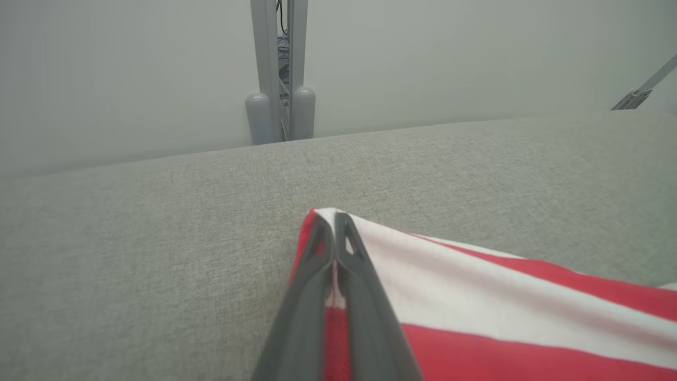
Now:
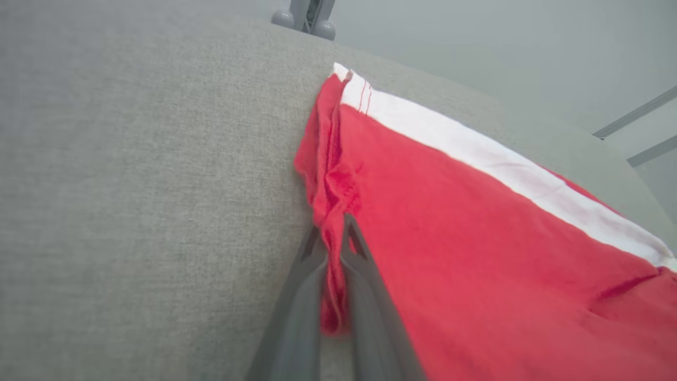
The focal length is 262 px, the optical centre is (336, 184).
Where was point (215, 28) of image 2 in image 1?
[134, 233]
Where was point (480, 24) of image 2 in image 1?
[474, 27]
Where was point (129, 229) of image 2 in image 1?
out of view
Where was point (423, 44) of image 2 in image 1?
[416, 70]
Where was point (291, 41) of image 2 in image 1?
[241, 196]
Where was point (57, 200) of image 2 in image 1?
out of view
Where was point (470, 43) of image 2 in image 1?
[469, 50]
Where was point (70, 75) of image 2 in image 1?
out of view
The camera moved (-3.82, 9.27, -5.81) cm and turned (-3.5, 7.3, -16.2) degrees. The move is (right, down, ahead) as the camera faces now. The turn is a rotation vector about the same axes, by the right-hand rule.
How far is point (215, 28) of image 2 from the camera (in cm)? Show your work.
Match in image 1: (134, 233)
Lens distortion: small
Without the rotation = (134, 233) rotated by (3.5, -7.3, 16.2) degrees = (71, 152)
Parallax in x = 71 - 215 = -144 px
Pixels from centre = 71 - 336 = -265 px
Depth = (focal length · move right - pixels from centre · move ahead) / parallax = (262 · (-3.82) - (-265) · (-5.81)) / (-144) = (-1000.84 - 1539.65) / (-144) = -2540.49 / (-144) = 17.6 cm
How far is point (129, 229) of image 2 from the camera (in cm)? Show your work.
Match in image 1: out of view, so can't triangulate
Depth by eye ≈ 9.3 cm
